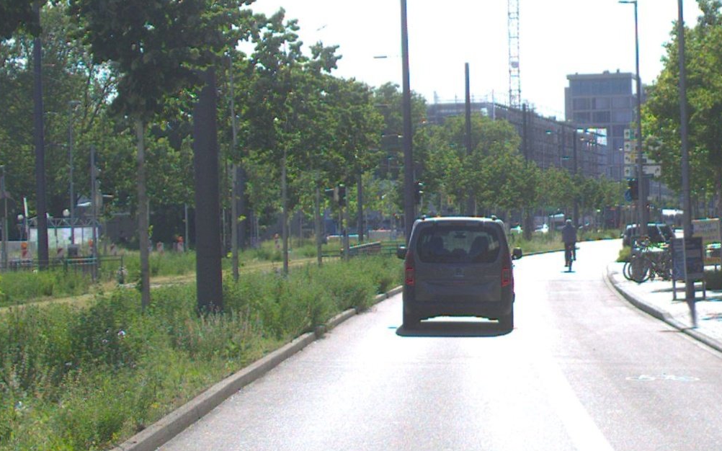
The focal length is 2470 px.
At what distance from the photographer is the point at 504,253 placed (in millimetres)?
38627

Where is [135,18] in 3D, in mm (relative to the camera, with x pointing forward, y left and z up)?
(26686, 2408, 2208)

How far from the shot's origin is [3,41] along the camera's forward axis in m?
17.6

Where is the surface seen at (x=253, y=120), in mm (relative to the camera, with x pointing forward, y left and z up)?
(37853, 1641, 1584)

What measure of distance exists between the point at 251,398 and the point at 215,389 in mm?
599

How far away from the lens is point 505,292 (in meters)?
38.6

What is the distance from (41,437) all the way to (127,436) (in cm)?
70

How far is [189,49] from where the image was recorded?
2657 cm

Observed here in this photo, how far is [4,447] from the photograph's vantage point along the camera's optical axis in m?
15.4

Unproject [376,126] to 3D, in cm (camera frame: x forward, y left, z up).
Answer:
(5743, -37, 228)

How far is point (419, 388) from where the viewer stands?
78.6ft

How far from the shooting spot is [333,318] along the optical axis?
35.8 m

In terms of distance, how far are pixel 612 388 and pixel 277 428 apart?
6024mm

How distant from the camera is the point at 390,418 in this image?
2003 cm

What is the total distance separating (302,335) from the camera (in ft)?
107
